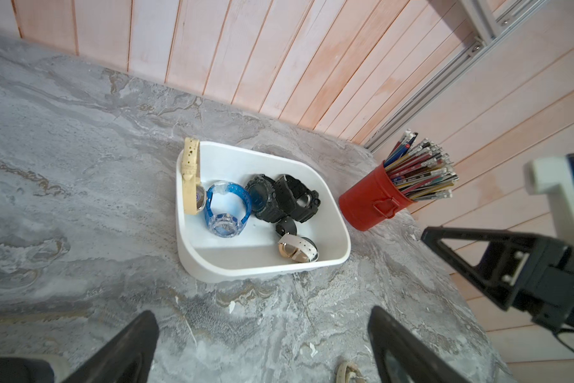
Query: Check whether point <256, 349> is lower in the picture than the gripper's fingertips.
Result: Yep
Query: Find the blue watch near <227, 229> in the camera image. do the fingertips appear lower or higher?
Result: Lower
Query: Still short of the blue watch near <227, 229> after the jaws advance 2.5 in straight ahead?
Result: Yep
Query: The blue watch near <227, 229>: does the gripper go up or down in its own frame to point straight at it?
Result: Down
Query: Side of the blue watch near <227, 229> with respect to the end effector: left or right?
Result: Left
